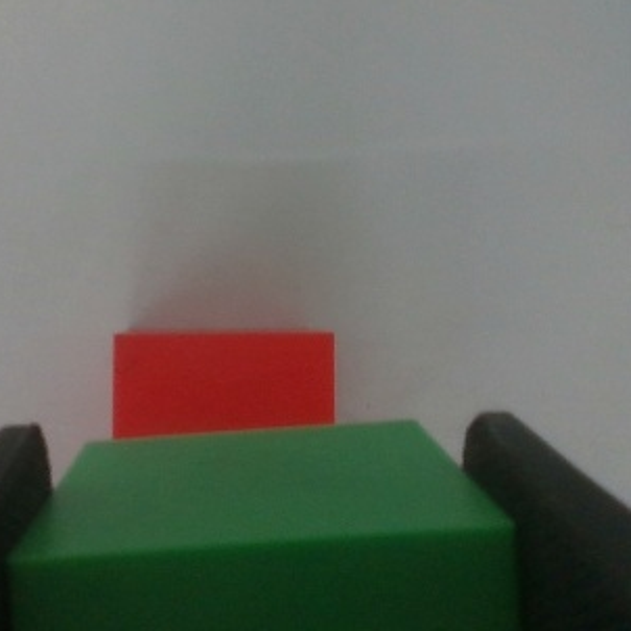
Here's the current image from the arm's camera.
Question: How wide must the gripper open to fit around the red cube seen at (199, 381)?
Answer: I'd say 1.7cm.

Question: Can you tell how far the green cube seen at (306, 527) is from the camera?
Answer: Somewhere near 10.1cm.

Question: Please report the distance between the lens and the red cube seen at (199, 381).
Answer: I'd say 16.7cm.

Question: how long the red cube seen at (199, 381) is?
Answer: About 3.9cm.

